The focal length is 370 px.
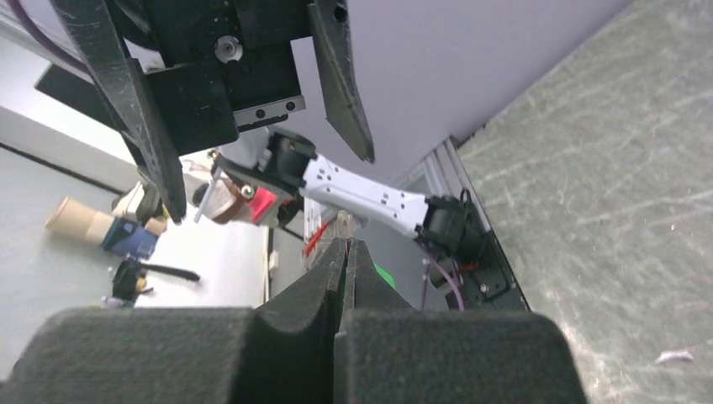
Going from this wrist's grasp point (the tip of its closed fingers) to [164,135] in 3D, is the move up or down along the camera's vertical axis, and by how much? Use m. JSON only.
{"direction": "up", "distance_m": 0.050}

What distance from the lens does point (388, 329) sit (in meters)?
0.03

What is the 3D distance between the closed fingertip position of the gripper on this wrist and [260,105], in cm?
12.6

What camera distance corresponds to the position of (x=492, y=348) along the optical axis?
0.03 meters

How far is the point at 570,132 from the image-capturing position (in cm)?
61.2

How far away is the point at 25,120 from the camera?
257.4 cm

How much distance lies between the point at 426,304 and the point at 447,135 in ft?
1.26

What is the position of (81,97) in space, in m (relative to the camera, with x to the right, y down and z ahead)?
(-0.586, -0.214, 0.750)

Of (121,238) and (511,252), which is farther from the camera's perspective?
(121,238)

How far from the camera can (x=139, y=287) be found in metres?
2.34

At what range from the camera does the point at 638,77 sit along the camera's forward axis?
564 millimetres

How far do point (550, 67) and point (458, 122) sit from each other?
208mm

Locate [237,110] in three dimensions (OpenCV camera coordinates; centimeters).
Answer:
(-7.8, -5.5, 22.5)

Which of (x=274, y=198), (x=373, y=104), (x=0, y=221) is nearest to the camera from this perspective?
(x=373, y=104)

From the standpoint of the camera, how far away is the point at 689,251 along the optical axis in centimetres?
42.1

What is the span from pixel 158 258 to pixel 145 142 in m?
2.78

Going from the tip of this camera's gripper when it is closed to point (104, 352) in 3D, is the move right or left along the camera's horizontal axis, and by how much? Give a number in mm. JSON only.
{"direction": "left", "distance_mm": 16}

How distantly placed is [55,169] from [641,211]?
140.43 inches

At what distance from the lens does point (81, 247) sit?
8.173 feet

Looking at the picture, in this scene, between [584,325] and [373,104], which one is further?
[373,104]

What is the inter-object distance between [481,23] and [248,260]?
2.79 meters

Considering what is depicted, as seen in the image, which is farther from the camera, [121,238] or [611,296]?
[121,238]

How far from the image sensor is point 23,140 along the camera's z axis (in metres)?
2.65

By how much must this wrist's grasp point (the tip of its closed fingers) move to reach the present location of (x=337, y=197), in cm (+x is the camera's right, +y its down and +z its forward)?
(-3.3, -2.3, 40.9)

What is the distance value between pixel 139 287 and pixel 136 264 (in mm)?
173

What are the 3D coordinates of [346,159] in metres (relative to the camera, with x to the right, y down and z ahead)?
(-0.038, -0.095, 0.856)

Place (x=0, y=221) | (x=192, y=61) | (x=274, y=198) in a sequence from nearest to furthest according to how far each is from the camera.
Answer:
(x=192, y=61) → (x=274, y=198) → (x=0, y=221)
